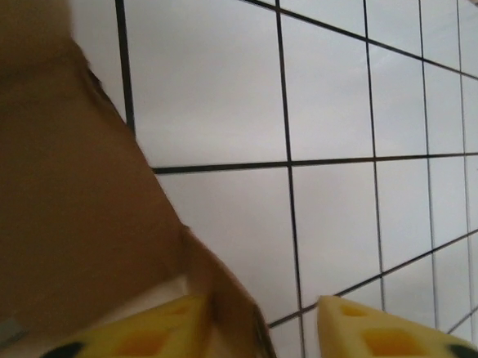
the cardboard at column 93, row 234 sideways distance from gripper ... left: 3 inches
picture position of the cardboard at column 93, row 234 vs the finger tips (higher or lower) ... higher
